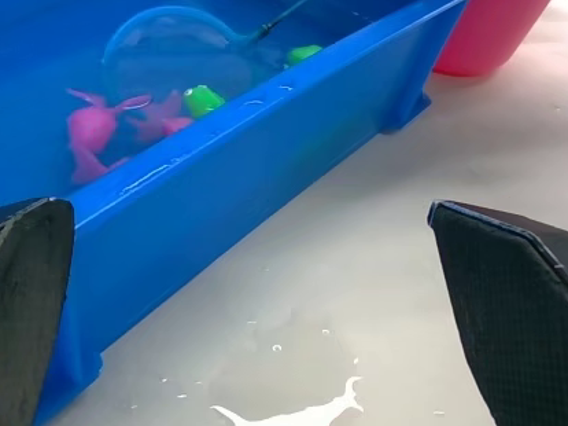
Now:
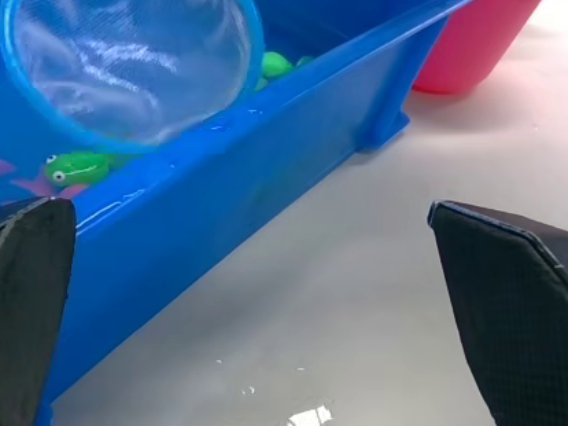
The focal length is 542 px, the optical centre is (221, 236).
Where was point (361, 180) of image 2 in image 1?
[384, 159]
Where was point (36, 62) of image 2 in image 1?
moved
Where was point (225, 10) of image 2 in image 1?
moved
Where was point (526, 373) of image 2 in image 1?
on the gripper
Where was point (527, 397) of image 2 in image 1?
on the gripper
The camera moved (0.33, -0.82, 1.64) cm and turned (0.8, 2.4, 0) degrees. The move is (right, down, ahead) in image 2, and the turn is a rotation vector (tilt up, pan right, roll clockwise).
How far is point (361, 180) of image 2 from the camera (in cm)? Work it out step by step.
Match in image 1: (384, 159)
Lens distortion: small
Without the rotation = (384, 159) rotated by (-0.8, -2.4, 0) degrees = (359, 168)
Shift in y = 168 − 180 = -12 px
Pixels from centre = 168 − 236 = -68 px
Depth = (focal length × move down − pixels from centre × move ahead) ÷ shift = (542 × (-0.82) − (-68) × 1.64) ÷ (-12) = (-444.44 − (-111.52)) ÷ (-12) = -332.92 ÷ (-12) = 27.7 cm
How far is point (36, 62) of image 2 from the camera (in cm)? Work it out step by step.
Match in image 1: it moved, so can't triangulate
Depth ≈ 14.9 cm
